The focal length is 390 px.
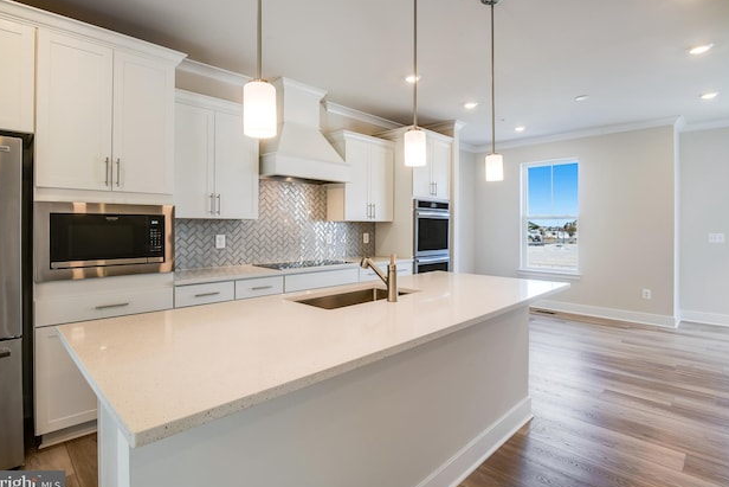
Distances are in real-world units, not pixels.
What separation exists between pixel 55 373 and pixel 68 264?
2.09 ft

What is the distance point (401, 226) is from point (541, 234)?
273 cm

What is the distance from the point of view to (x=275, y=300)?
2012 mm

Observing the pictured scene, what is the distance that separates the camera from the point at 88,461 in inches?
84.1

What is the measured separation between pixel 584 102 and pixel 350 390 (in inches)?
165

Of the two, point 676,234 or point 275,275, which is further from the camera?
point 676,234

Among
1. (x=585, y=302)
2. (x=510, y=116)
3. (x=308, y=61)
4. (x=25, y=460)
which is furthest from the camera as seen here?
(x=585, y=302)

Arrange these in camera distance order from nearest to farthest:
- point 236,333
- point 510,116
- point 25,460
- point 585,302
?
point 236,333, point 25,460, point 510,116, point 585,302

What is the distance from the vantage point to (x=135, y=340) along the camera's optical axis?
1307 mm

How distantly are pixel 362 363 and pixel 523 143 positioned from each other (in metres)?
5.74

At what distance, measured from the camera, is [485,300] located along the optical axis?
201 cm

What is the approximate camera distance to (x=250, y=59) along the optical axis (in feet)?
10.2

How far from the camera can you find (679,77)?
3480 millimetres

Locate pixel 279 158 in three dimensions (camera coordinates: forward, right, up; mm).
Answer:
(3262, -707, 711)

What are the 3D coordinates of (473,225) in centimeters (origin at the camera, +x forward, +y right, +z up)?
(668, 187, 30)

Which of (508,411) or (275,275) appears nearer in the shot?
(508,411)

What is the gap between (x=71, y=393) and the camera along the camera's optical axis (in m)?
2.31

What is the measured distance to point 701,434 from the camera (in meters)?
2.45

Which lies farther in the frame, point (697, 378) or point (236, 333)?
point (697, 378)

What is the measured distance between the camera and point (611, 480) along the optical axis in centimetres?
202

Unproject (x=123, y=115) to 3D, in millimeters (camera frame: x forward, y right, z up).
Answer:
(2407, -1487, 789)

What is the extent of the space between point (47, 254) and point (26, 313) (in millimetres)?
450

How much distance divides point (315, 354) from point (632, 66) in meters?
3.62
